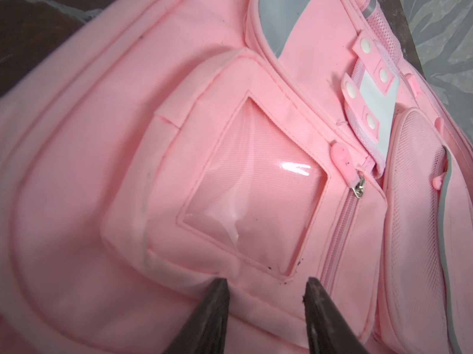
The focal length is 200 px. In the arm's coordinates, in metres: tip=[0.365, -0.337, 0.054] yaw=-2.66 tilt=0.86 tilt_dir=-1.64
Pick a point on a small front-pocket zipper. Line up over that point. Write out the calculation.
Small front-pocket zipper: pixel (341, 156)
Where the gripper would land: (257, 284)
Gap right in the image ≈ 0.059 m
Gap up in the image ≈ 0.072 m
Image right, in the arm's axes = (cos(yaw), sin(yaw)) = (cos(-2.66), sin(-2.66)) = (-0.886, -0.463)
Image up, in the arm's axes = (-sin(yaw), cos(yaw)) = (0.463, -0.886)
Move = gap right * image right + gap up * image up = 0.059 * (-0.886, -0.463) + 0.072 * (0.463, -0.886) = (-0.019, -0.091) m
Goal = tip + move = (0.365, -0.337) + (-0.019, -0.091) = (0.346, -0.428) m
Length of the move = sqrt((-0.019)^2 + (-0.091)^2) = 0.093 m
Lined up before moving (within 0.02 m)? 0.093 >= 0.02, so no
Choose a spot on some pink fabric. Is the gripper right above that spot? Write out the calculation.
Pink fabric: pixel (161, 124)
Where the gripper would land: (257, 284)
Gap right in the image ≈ -0.052 m
Gap up in the image ≈ 0.066 m
Image right, in the arm's axes = (cos(yaw), sin(yaw)) = (cos(-2.66), sin(-2.66)) = (-0.886, -0.463)
Image up, in the arm's axes = (-sin(yaw), cos(yaw)) = (0.463, -0.886)
Move = gap right * image right + gap up * image up = -0.052 * (-0.886, -0.463) + 0.066 * (0.463, -0.886) = (0.077, -0.034) m
Goal = tip + move = (0.365, -0.337) + (0.077, -0.034) = (0.442, -0.371) m
Length of the move = sqrt(0.077^2 + (-0.034)^2) = 0.084 m
Lined up (within 0.02 m)? 0.084 >= 0.02, so no
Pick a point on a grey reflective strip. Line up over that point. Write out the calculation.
Grey reflective strip: pixel (279, 12)
Where the gripper would land: (257, 284)
Gap right in the image ≈ 0.008 m
Gap up in the image ≈ 0.158 m
Image right, in the arm's axes = (cos(yaw), sin(yaw)) = (cos(-2.66), sin(-2.66)) = (-0.886, -0.463)
Image up, in the arm's axes = (-sin(yaw), cos(yaw)) = (0.463, -0.886)
Move = gap right * image right + gap up * image up = 0.008 * (-0.886, -0.463) + 0.158 * (0.463, -0.886) = (0.066, -0.144) m
Goal = tip + move = (0.365, -0.337) + (0.066, -0.144) = (0.431, -0.481) m
Length of the move = sqrt(0.066^2 + (-0.144)^2) = 0.158 m
Lined up before moving (within 0.02 m)? 0.158 >= 0.02, so no
